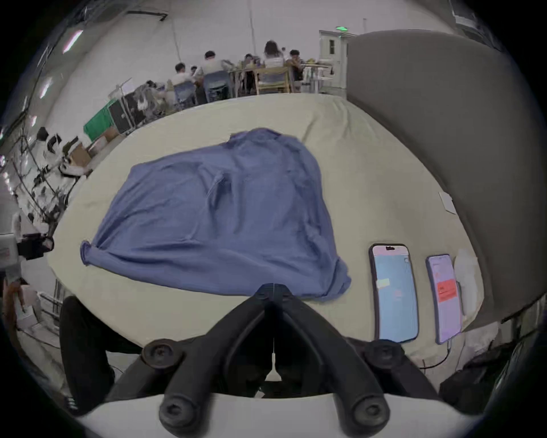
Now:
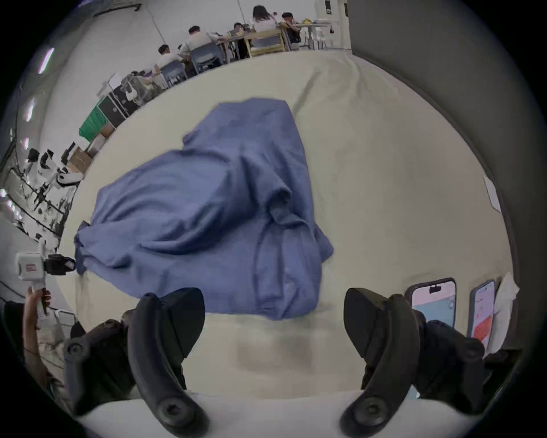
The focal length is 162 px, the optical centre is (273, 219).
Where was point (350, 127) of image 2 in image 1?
[333, 158]
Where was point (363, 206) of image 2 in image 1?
[338, 202]
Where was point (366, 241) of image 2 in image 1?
[339, 220]
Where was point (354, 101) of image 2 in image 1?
[339, 140]
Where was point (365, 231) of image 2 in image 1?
[339, 215]
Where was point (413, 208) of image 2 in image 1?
[371, 205]
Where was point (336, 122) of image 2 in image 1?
[324, 154]
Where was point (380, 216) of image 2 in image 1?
[348, 208]
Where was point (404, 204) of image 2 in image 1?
[365, 203]
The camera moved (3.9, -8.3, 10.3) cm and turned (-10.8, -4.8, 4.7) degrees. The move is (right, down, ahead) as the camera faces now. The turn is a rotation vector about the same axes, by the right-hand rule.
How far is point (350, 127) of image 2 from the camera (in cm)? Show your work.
Match in image 1: (333, 158)
Lens distortion: too large to triangulate
Estimated depth: about 23.1 cm
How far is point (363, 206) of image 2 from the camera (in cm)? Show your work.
Match in image 1: (338, 202)
Lens distortion: too large to triangulate
Estimated depth: about 17.2 cm
